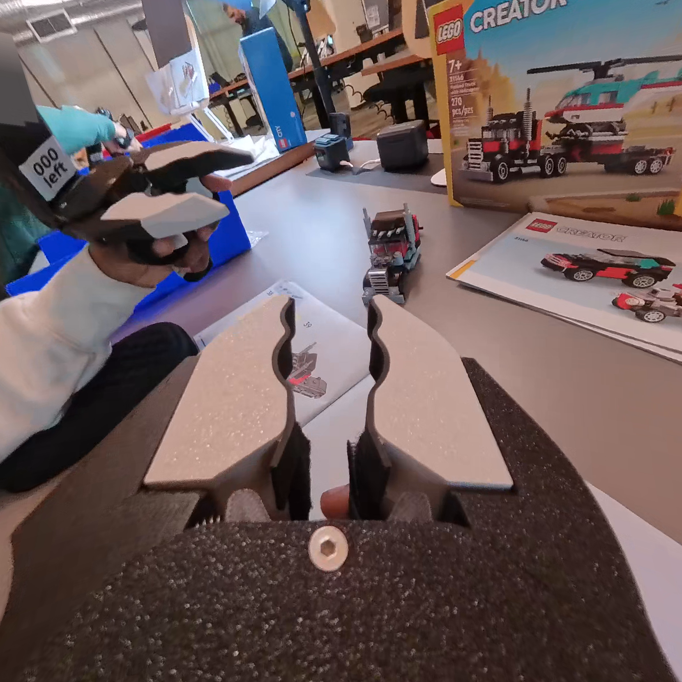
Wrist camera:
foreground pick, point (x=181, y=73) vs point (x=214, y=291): Point (x=214, y=291)
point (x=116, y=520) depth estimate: 58 mm
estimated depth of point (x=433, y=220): 392 mm
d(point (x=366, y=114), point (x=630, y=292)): 5271 mm
